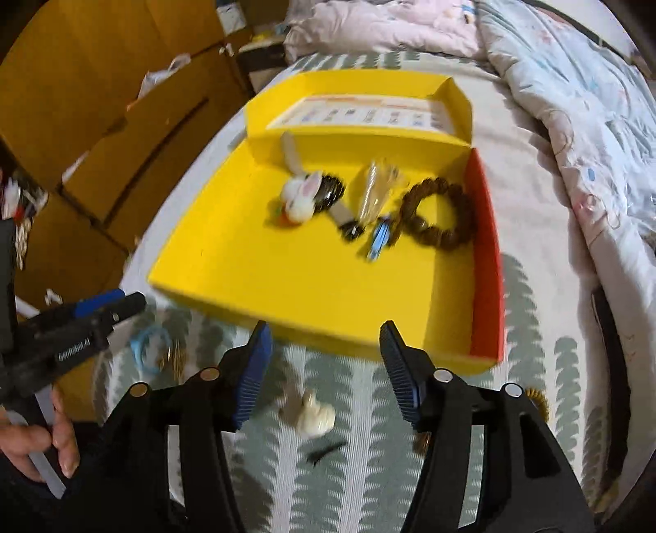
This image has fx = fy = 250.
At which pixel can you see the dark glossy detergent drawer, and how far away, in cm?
I can't spot any dark glossy detergent drawer.
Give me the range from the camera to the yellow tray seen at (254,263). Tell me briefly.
About 27.5 centimeters.
